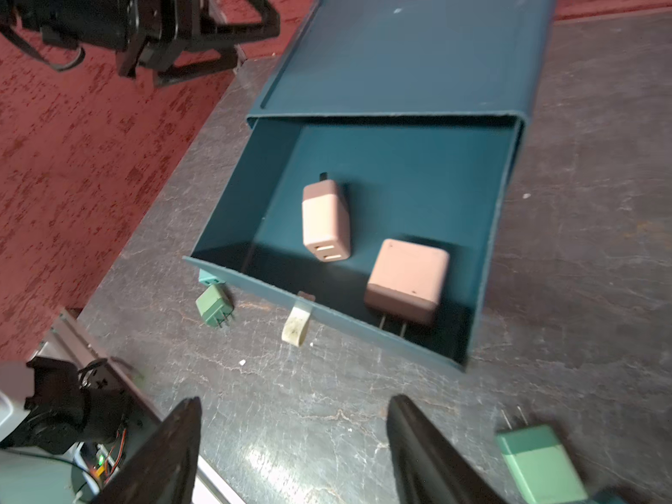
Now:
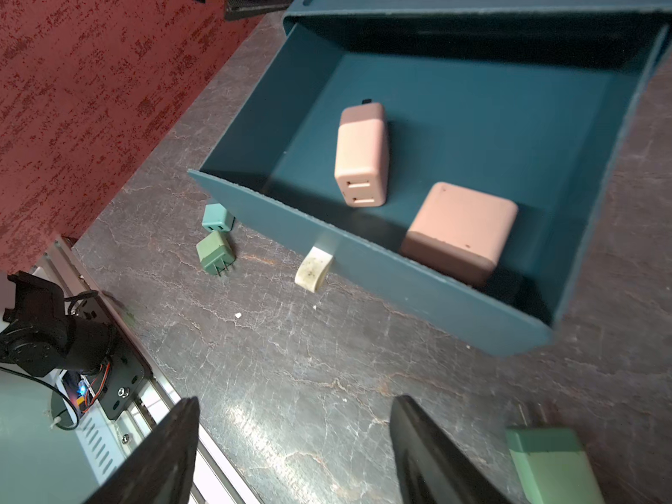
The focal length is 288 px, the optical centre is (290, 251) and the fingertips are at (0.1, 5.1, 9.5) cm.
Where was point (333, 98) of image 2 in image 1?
[296, 168]
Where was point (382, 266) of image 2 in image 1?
[344, 324]
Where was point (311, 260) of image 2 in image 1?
[293, 320]
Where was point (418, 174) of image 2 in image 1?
[375, 228]
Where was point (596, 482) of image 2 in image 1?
[576, 471]
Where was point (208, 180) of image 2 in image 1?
[198, 264]
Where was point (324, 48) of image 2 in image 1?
[284, 129]
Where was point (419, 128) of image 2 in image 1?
[371, 187]
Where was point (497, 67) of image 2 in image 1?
[425, 131]
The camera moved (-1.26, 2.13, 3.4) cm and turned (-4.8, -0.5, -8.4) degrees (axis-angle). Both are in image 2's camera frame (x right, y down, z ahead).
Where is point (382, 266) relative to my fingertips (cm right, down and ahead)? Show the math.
In image 1: (344, 324)
Lens distortion: small
Corrected for the turn = (344, 324) rotated by (4.8, 0.5, 8.4) degrees = (336, 306)
Parallax in x = 336 - 382 = -46 px
Pixels from centre = 336 - 290 = 46 px
Depth = (focal length × move right - pixels from centre × move ahead) / parallax = (288 × (-1.26) - 46 × 3.4) / (-46) = (-362.88 - 156.4) / (-46) = -519.28 / (-46) = 11.3 cm
Right of the camera = (x - centre x) × depth / focal length = (382 - 290) × 11.3 / 288 = 3.6 cm
Down from the camera = (y - centre y) × depth / focal length = (266 - 251) × 11.3 / 288 = 0.6 cm
From the fingertips = (right, down, depth) - fingertips = (3.6, 0.6, 11.3) - (0.1, 5.1, 9.5) = (3.5, -4.5, 1.8) cm
Between the fingers? no
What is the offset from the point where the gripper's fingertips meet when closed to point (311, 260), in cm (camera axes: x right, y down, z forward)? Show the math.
In image 1: (293, 320)
Lens distortion: small, but non-square pixels can throw off triangulation
Depth by eye ≈ 15.5 cm
Right of the camera = (x - centre x) × depth / focal length = (311 - 290) × 15.5 / 288 = 1.1 cm
Down from the camera = (y - centre y) × depth / focal length = (260 - 251) × 15.5 / 288 = 0.5 cm
From the fingertips = (right, down, depth) - fingertips = (1.1, 0.5, 15.5) - (0.1, 5.1, 9.5) = (1.0, -4.6, 6.0) cm
Between the fingers? no
